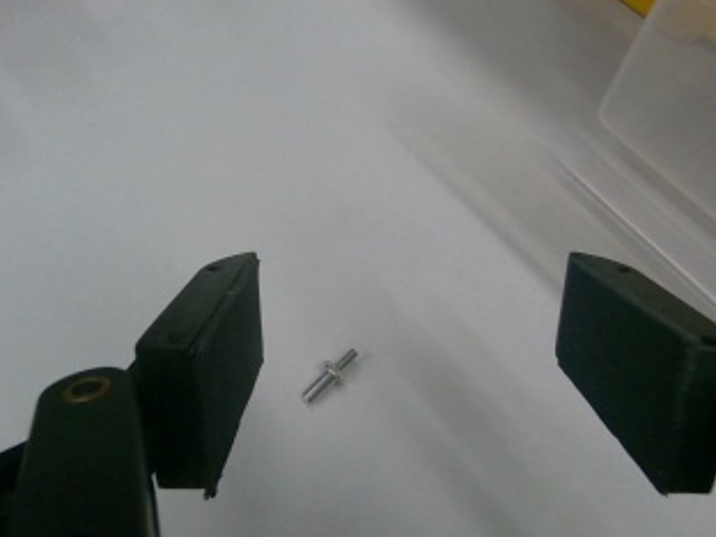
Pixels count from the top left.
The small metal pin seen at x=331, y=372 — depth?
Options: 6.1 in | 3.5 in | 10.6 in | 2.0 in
6.1 in

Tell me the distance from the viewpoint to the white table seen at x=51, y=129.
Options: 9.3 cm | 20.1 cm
20.1 cm

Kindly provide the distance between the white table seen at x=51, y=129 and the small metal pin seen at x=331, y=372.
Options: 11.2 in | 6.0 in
6.0 in

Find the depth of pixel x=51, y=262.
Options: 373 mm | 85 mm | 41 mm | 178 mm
178 mm

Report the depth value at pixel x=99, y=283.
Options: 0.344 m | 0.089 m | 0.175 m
0.175 m

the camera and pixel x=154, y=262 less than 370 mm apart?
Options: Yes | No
Yes

